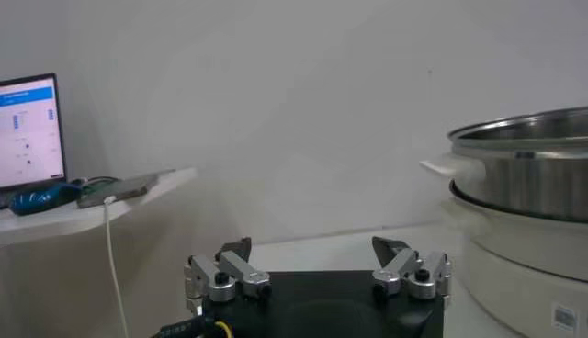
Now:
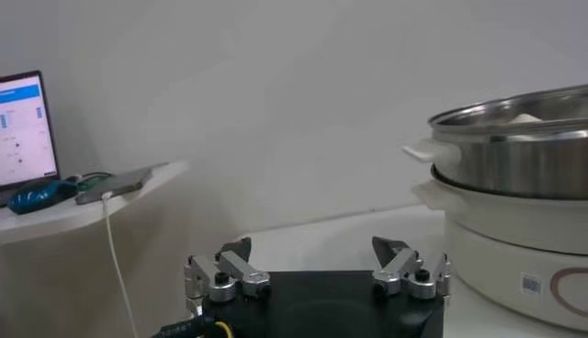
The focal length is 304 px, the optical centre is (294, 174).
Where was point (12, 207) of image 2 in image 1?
[13, 208]
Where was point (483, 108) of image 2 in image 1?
[509, 124]
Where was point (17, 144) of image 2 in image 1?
[27, 145]
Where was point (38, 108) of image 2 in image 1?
[50, 110]
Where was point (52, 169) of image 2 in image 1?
[60, 171]
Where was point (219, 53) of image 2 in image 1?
[232, 61]
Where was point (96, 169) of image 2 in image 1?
[102, 173]
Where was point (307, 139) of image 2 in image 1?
[317, 150]
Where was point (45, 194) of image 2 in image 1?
[47, 196]
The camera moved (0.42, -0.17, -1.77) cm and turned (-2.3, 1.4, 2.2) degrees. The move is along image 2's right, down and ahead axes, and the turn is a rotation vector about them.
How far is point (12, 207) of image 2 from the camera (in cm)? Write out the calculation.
Same point in image 1: (13, 208)
Lens distortion: small
Corrected for the turn = (13, 208) rotated by (2.3, -1.4, -2.2) degrees = (2, 207)
Parallax in x = 2 - 12 = -10 px
Pixels from centre = 2 - 294 = -292 px
Depth = (focal length × move right - pixels from centre × move ahead) / parallax = (304 × 0.42 - (-292) × (-1.77)) / (-10) = (127.68 - 516.84) / (-10) = -389.16 / (-10) = 38.9 cm
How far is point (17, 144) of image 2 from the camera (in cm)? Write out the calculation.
Same point in image 1: (27, 145)
Lens distortion: small
Corrected for the turn = (27, 145) rotated by (2.3, -1.4, -2.2) degrees = (11, 143)
Parallax in x = 11 - 17 = -6 px, too small to triangulate
Depth by eye ≈ 62.9 cm
